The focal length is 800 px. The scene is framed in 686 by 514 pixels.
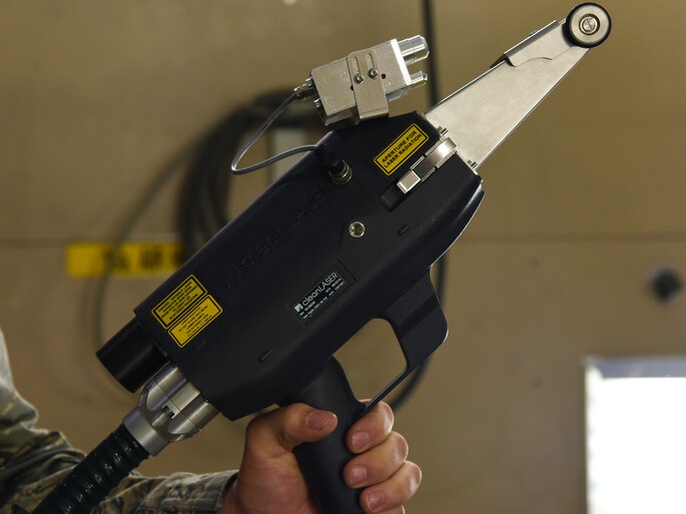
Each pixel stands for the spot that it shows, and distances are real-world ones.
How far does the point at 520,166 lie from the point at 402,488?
114cm

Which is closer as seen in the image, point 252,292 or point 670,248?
point 252,292

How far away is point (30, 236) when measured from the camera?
1.64 metres

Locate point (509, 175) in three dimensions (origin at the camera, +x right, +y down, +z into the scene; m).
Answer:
(0.36, -0.18, 1.75)

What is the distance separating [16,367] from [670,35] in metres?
1.55

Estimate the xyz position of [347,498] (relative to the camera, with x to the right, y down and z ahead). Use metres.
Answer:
(0.00, 0.22, 0.73)

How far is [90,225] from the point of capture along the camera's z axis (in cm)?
166

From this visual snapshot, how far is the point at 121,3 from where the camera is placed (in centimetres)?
165

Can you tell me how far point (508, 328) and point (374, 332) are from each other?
293 millimetres

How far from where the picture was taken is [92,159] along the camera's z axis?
166 centimetres

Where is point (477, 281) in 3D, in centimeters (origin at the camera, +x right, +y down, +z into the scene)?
(29, 5, 175)

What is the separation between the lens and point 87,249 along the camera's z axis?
166 centimetres

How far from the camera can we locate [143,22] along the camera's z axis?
1.66 metres

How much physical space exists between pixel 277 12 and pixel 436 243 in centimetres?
115

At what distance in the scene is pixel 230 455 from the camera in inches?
66.8

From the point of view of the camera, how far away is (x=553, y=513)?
175 centimetres

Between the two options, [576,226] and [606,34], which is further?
[576,226]

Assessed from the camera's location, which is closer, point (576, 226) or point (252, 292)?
point (252, 292)

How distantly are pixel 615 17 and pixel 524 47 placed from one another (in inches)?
46.3

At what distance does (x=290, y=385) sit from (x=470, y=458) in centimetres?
115

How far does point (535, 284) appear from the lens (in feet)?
5.78
